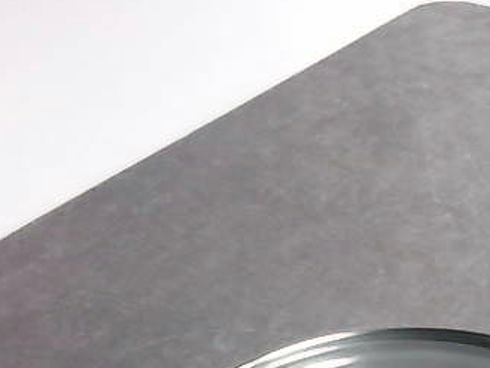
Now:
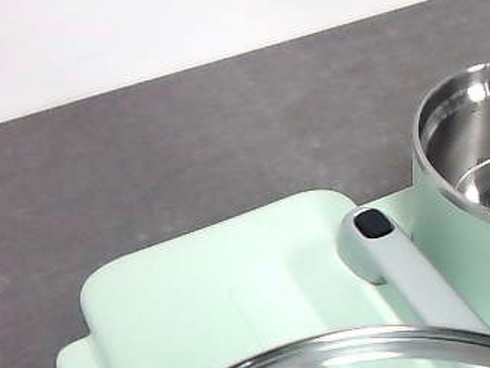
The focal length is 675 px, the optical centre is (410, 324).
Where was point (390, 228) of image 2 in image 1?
out of view
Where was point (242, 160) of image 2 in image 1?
out of view
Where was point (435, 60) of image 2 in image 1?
[136, 278]
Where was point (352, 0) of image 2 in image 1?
out of view
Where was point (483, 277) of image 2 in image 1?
out of view
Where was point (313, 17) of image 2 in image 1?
out of view
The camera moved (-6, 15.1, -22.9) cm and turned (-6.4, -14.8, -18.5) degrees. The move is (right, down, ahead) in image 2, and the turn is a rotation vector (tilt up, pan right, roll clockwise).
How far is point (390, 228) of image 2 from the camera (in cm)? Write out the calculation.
Same point in image 1: out of view, so can't triangulate
Depth by eye ~ 34.2 cm
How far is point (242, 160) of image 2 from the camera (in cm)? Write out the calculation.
Same point in image 1: out of view, so can't triangulate
Depth by eye ~ 57.2 cm
